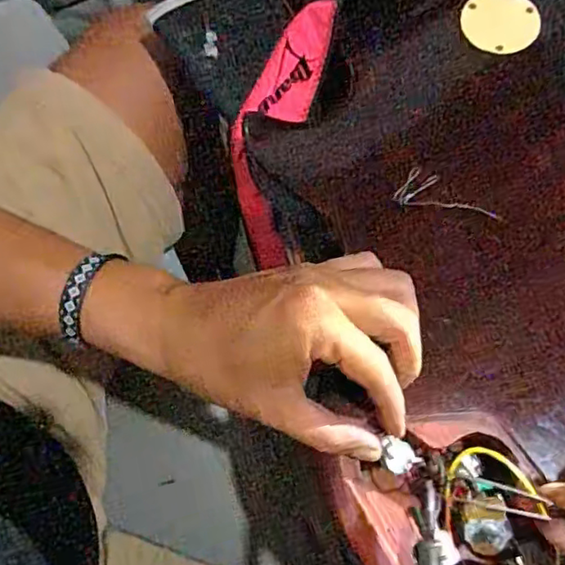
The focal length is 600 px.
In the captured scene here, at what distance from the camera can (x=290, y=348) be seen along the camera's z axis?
268mm

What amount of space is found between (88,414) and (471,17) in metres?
0.41

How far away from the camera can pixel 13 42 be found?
640 millimetres

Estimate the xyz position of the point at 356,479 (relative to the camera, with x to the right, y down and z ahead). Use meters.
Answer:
(0.039, 0.103, 0.310)

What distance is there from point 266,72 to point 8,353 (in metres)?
0.28

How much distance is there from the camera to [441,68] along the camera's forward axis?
51.2 cm

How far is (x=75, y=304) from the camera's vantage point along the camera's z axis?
0.30 m

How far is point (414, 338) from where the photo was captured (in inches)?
11.42

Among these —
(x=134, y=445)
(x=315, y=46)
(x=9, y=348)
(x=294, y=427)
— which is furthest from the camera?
(x=134, y=445)

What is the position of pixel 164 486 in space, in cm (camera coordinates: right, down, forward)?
(-9.8, 17.0, 49.9)

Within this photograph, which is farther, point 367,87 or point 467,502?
point 367,87

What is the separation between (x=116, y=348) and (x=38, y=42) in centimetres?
48.9

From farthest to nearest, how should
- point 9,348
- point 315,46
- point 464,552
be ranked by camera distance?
point 9,348 → point 315,46 → point 464,552

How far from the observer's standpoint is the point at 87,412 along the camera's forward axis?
0.48 meters

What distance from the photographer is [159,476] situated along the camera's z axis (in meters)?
0.50

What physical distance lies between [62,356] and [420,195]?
33.6 centimetres

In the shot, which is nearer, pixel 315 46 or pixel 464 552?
pixel 464 552

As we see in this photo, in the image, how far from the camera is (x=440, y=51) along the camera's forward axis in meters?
0.51

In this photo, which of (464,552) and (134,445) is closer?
(464,552)

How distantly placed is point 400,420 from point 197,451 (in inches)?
10.38

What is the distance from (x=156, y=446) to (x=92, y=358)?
94 mm

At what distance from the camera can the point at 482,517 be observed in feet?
0.99

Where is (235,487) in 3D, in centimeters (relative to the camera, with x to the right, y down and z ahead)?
(-4.0, 17.5, 50.6)
